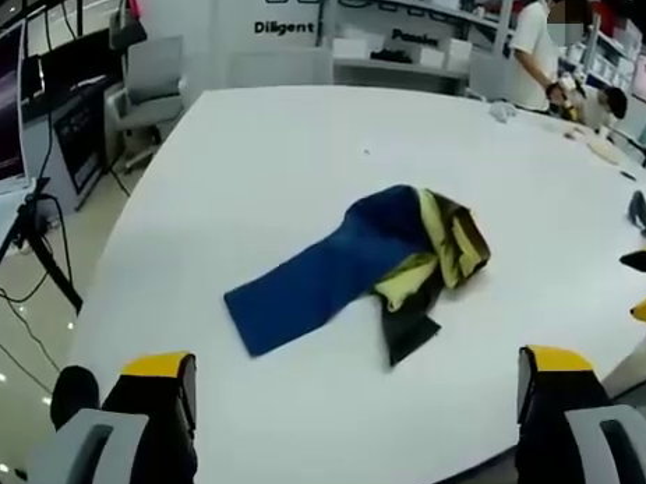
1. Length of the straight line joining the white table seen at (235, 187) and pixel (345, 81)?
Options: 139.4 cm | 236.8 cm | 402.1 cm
236.8 cm
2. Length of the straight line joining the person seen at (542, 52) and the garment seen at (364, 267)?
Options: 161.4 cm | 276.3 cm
161.4 cm
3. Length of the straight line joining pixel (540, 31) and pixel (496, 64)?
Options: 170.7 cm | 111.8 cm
111.8 cm
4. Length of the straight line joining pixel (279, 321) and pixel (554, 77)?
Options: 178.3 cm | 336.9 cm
178.3 cm
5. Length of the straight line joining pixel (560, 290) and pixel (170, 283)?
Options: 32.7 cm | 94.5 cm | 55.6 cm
55.6 cm
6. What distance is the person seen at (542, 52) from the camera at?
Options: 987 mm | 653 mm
987 mm
